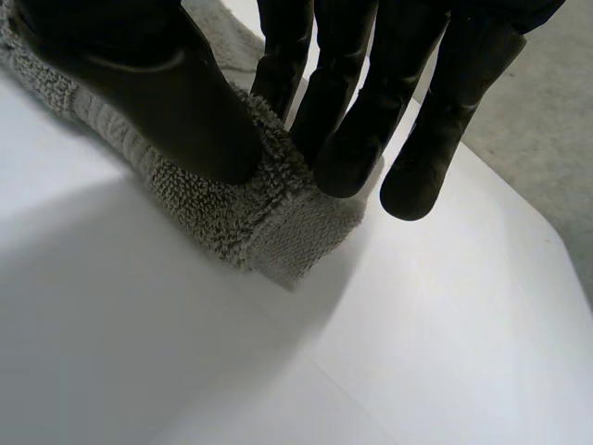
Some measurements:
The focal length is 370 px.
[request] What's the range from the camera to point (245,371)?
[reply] ~110 mm.
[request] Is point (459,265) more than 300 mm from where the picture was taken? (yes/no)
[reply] No.
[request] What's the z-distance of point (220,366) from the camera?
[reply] ~106 mm.
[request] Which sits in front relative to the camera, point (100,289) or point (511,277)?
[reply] Point (100,289).
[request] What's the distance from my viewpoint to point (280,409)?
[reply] ~108 mm.
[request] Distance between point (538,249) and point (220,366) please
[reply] ~426 mm.
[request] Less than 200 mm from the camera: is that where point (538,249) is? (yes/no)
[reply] No.
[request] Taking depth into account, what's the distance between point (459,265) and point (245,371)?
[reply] ~187 mm.
